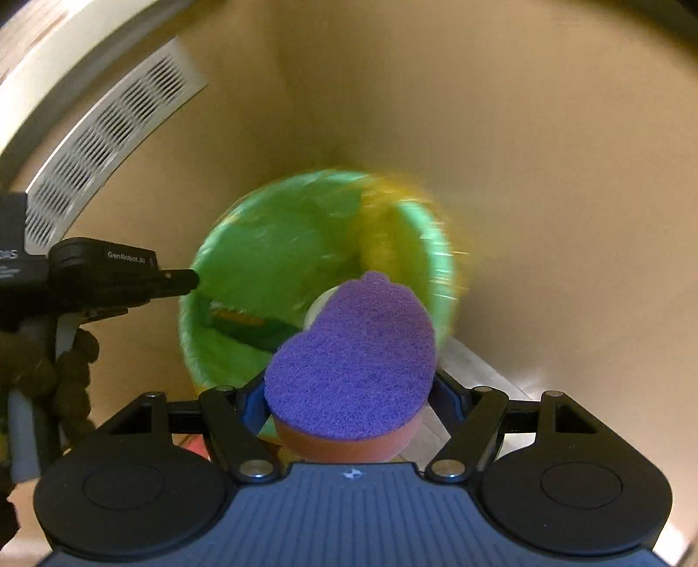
**Question:** The surface at column 439, row 169 is it farther from camera than the surface at column 204, row 180? True or false?
**Answer:** false

**Question:** The surface at column 244, row 405 is it farther from camera than the surface at column 392, row 94? True or false?
**Answer:** false

**Question:** The surface at column 232, row 97 is it farther from camera than the surface at column 515, row 87? True or false?
**Answer:** true

